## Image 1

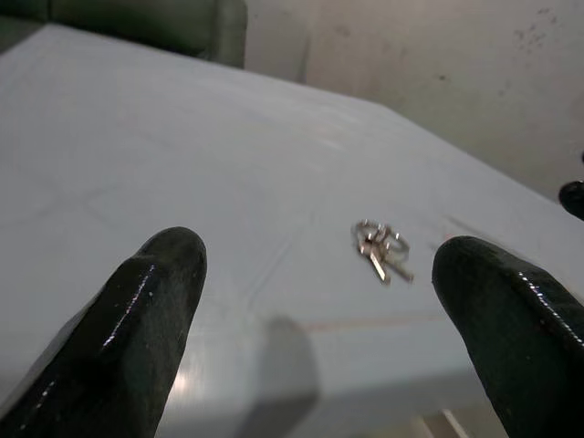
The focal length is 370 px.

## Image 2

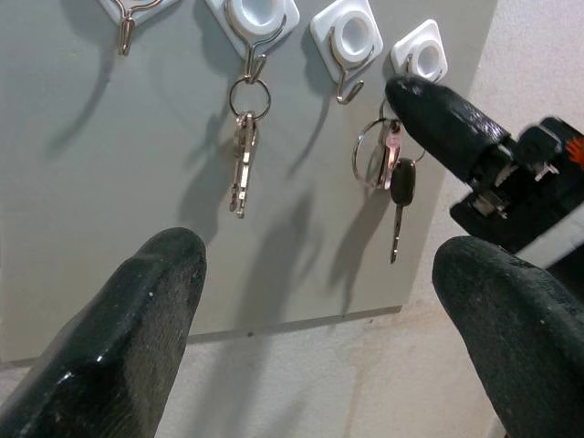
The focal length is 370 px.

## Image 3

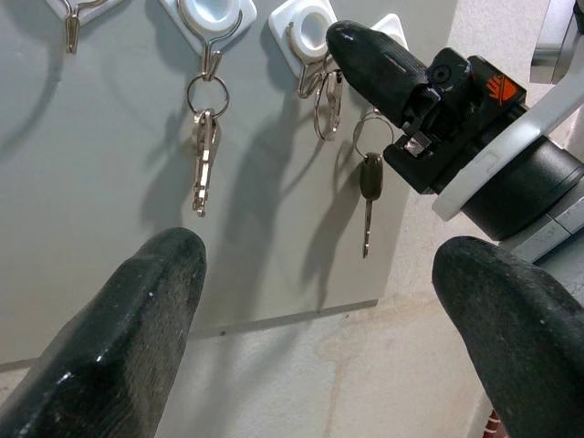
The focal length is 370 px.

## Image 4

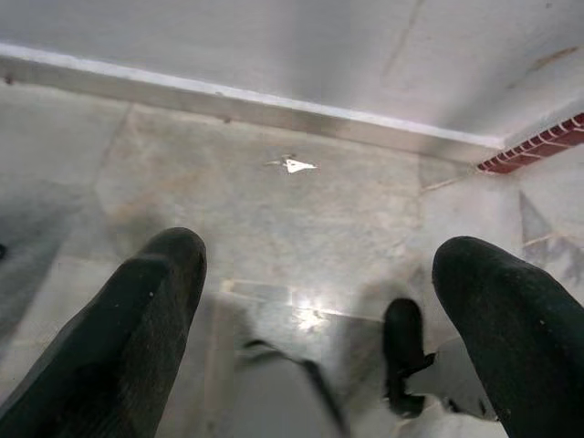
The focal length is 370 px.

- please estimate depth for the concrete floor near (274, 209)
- 68 centimeters
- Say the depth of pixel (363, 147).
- 71 centimeters
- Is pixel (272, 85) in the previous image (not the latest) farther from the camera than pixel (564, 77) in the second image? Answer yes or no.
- no
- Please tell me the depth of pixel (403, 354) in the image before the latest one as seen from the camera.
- 41 centimeters
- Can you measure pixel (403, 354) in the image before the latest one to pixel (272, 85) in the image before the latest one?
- 32 centimeters
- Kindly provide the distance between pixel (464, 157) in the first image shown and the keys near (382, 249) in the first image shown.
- 56 centimeters
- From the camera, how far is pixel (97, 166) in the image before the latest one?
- 19 centimeters
